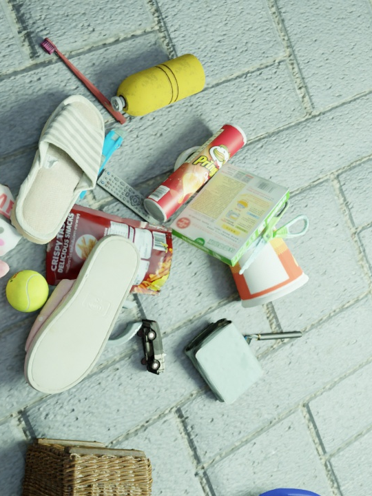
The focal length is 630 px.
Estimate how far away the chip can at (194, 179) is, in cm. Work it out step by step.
Edges: (149, 213), (236, 126)
True size parallel to the image plane ~ 21.3 cm
Apparent size = sqrt((236 - 149)**2 + (213 - 126)**2) = 123 px
Depth = focal length * true size / apparent size = 630 * 21.3 / 123 = 109.1 cm
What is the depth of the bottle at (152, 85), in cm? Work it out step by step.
Edges: (113, 105), (203, 67)
True size parallel to the image plane ~ 16.6 cm
Apparent size = sqrt((203 - 113)**2 + (105 - 67)**2) = 98 px
Depth = focal length * true size / apparent size = 630 * 16.6 / 98 = 106.7 cm
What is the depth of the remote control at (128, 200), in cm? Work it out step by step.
Edges: (98, 178), (158, 223)
True size parallel to the image plane ~ 13.0 cm
Apparent size = sqrt((158 - 98)**2 + (223 - 178)**2) = 75 px
Depth = focal length * true size / apparent size = 630 * 13.0 / 75 = 109.2 cm
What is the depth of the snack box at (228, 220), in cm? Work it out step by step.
Edges: (251, 173), (207, 253)
True size parallel to the image plane ~ 15.6 cm
Apparent size = sqrt((251 - 207)**2 + (253 - 173)**2) = 91 px
Depth = focal length * true size / apparent size = 630 * 15.6 / 91 = 108.0 cm
